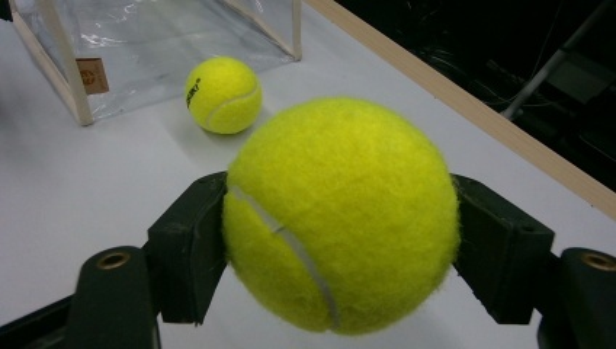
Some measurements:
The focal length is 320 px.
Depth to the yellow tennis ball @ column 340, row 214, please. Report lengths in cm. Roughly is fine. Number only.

7

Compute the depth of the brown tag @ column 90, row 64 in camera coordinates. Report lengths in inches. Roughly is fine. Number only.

10

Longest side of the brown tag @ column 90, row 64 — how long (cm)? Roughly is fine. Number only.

3

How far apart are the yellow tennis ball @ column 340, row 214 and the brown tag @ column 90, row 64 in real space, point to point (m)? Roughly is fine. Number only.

0.27

